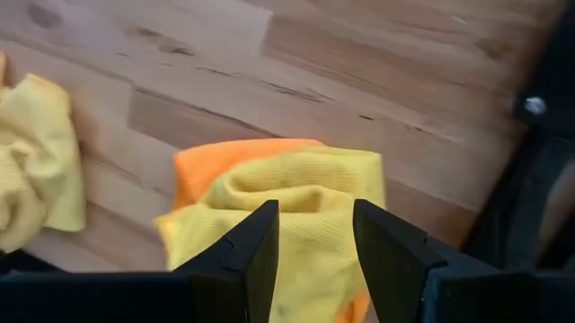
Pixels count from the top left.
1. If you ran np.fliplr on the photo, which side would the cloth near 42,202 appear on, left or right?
right
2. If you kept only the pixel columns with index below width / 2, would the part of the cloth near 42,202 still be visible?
yes
